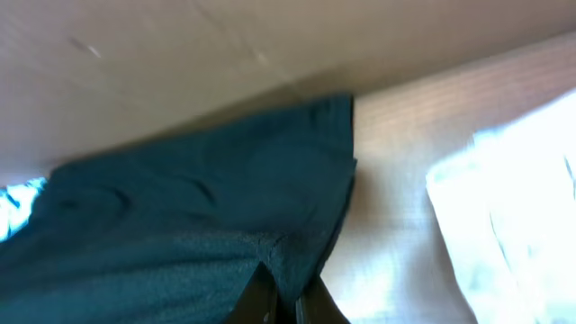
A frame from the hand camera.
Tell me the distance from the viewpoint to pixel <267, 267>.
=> 79 millimetres.
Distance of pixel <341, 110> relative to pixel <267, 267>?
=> 322 millimetres.
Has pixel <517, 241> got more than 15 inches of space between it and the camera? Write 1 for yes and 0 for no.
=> 0
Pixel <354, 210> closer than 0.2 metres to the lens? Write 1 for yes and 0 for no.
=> 0
